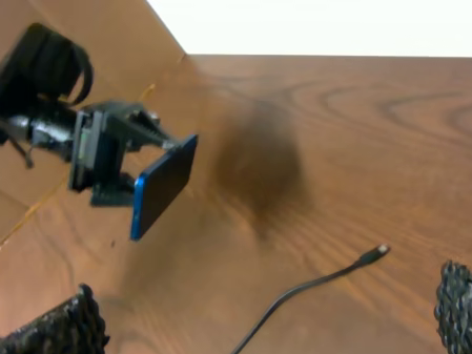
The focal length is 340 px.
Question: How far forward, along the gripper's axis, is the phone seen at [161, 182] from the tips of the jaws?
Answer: Close to 242 mm.

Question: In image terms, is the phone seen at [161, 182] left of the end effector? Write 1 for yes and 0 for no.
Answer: 1

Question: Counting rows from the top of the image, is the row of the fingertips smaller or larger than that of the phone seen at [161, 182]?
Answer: The row number is larger for the fingertips.

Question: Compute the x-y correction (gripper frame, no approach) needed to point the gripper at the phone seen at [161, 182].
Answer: You'd move 98 mm left and 66 mm down.

